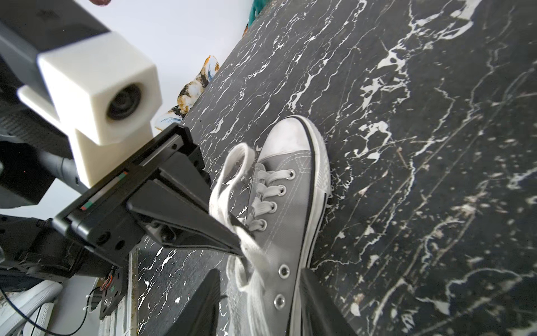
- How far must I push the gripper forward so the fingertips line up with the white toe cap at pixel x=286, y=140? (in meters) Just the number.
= 0.123
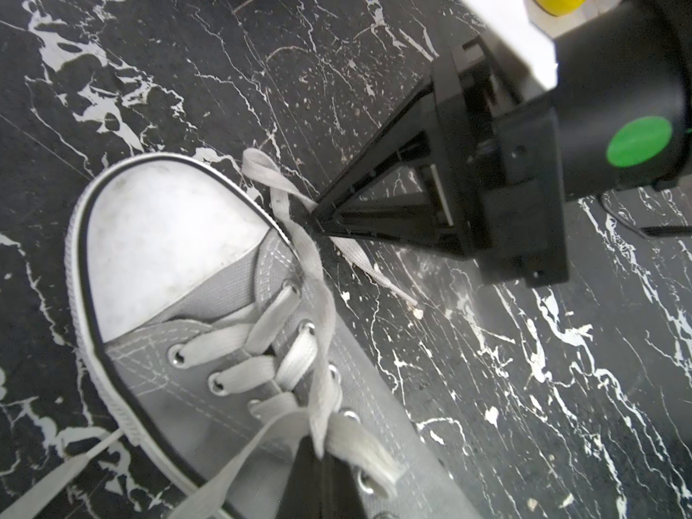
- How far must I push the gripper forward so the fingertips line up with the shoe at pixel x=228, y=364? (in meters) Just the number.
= 0.021
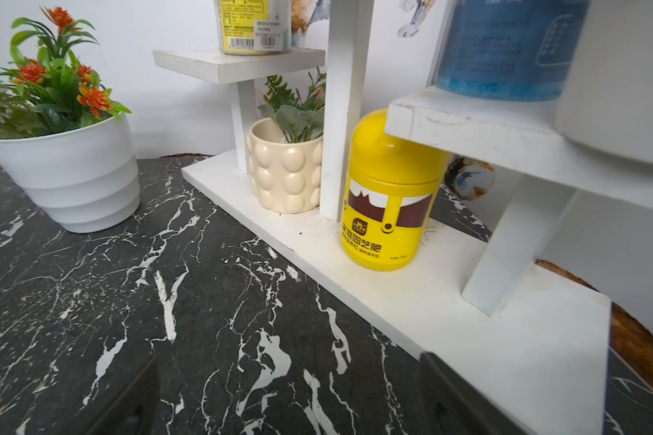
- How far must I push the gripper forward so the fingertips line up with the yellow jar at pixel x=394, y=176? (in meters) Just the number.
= 0.122
